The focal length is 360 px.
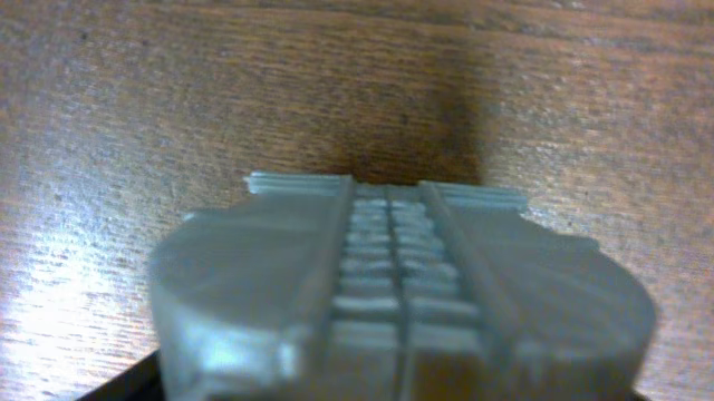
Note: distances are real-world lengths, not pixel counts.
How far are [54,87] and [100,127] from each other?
0.014 metres

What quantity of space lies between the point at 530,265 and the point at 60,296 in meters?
0.123

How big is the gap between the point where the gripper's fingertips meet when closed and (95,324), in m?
0.076

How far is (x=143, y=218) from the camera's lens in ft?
0.310

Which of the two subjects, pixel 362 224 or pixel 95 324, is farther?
pixel 95 324

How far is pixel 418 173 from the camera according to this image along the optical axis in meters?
0.087

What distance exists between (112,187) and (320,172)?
0.179ft

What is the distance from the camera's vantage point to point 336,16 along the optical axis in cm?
7.9

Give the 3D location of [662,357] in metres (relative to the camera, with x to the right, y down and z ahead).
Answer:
(0.085, 0.043, 0.099)

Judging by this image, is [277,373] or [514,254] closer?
[277,373]

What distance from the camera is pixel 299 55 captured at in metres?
0.081

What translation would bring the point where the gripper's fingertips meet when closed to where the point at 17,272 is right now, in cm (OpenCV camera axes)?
(-9.5, -1.4, 0.6)

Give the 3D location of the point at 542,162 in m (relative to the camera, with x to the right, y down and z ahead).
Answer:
(0.045, -0.009, 0.085)

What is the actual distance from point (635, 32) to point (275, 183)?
0.086 meters

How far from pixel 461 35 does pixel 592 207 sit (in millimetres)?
52

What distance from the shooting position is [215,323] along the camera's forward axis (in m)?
0.051

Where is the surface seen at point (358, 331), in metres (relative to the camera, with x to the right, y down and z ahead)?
(0.001, 0.019, 0.052)

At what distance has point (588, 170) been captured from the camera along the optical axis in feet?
0.280

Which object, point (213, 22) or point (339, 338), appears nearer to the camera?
point (339, 338)

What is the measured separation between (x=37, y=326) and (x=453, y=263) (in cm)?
12.2

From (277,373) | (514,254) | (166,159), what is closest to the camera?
(277,373)

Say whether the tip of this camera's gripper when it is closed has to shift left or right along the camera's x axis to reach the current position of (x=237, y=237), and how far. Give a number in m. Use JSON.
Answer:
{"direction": "left", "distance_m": 0.022}

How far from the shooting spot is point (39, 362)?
0.110 meters

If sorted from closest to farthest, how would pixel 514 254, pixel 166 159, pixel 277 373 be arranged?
pixel 277 373 < pixel 514 254 < pixel 166 159

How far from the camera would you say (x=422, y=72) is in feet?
0.266

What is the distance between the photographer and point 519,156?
0.085 meters
